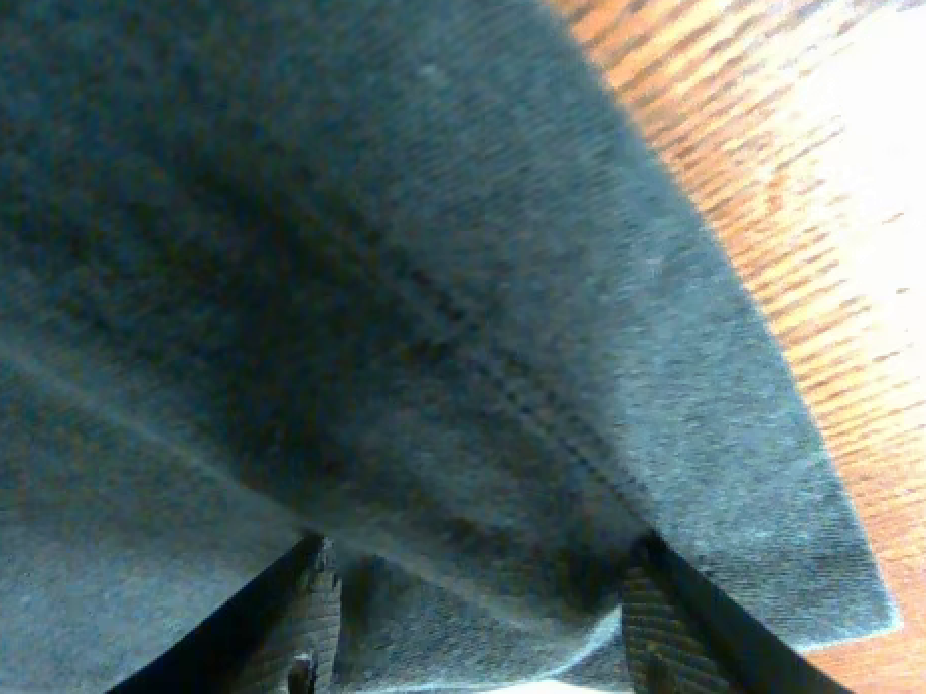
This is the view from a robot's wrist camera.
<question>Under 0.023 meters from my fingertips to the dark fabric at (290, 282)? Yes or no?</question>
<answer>No.</answer>
